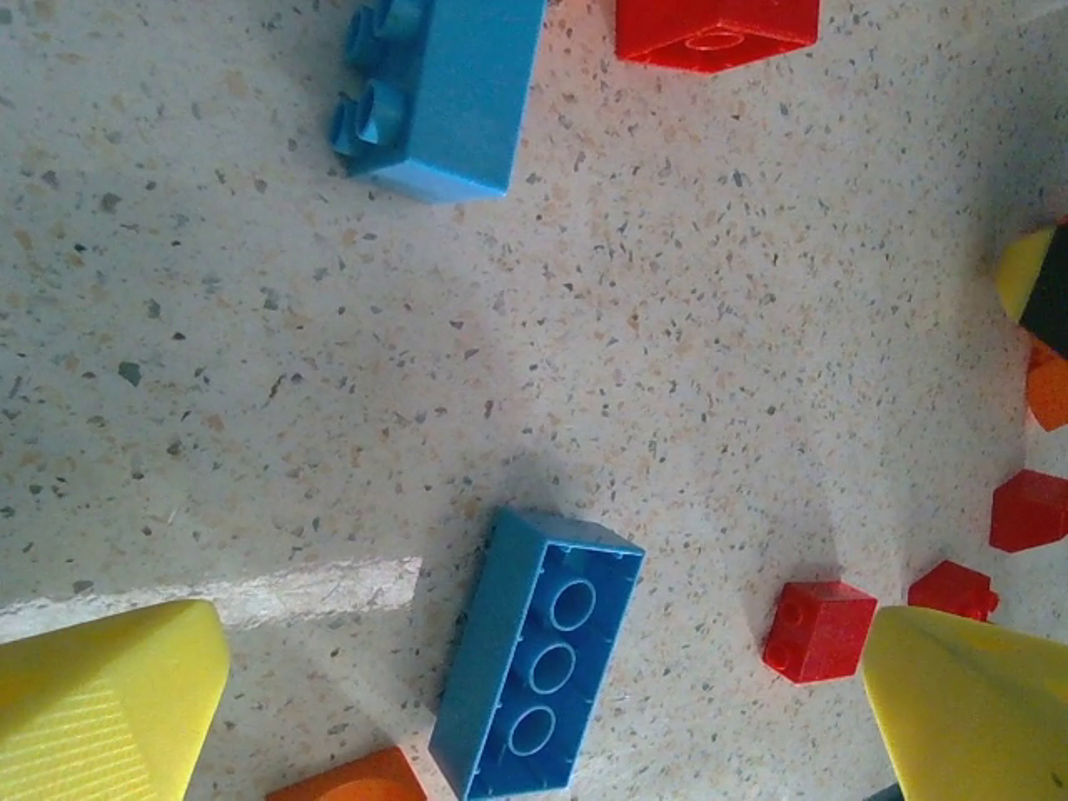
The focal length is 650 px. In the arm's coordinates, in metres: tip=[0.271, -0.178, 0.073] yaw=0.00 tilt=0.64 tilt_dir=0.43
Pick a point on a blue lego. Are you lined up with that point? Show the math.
Blue lego: pixel (558, 579)
Where the gripper would land if it went straight down: (384, 502)
Offset right in the picture ~ 0.032 m
Offset up in the picture ~ -0.019 m
Picture right, in the arm's axes = (cos(yaw), sin(yaw)) = (cos(0.00), sin(0.00)) = (1.000, 0.000)
Picture up, in the arm's axes = (-sin(yaw), cos(yaw)) = (0.000, 1.000)
Move = offset right * picture right + offset up * picture up = 0.032 * (1.000, 0.000) + (-0.019) * (0.000, 1.000) = (0.032, -0.019) m
New position = tip + move = (0.271, -0.178) + (0.032, -0.019) = (0.303, -0.197) m
Length of the move = sqrt(0.032**2 + (-0.019)**2) = 0.037 m
Lined up (within 0.02 m)? 0.037 >= 0.02, so no
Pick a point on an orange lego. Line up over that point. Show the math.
Orange lego: pixel (379, 776)
Where the gripper would land if it went straight down: (384, 502)
Offset right in the picture ~ -0.008 m
Offset up in the picture ~ -0.065 m
Picture right, in the arm's axes = (cos(yaw), sin(yaw)) = (cos(0.00), sin(0.00)) = (1.000, 0.000)
Picture up, in the arm's axes = (-sin(yaw), cos(yaw)) = (0.000, 1.000)
Move = offset right * picture right + offset up * picture up = -0.008 * (1.000, 0.000) + (-0.065) * (0.000, 1.000) = (-0.008, -0.065) m
New position = tip + move = (0.271, -0.178) + (-0.008, -0.065) = (0.263, -0.243) m
Length of the move = sqrt((-0.008)**2 + (-0.065)**2) = 0.065 m
Already lined up (within 0.02 m)? 0.065 >= 0.02, so no
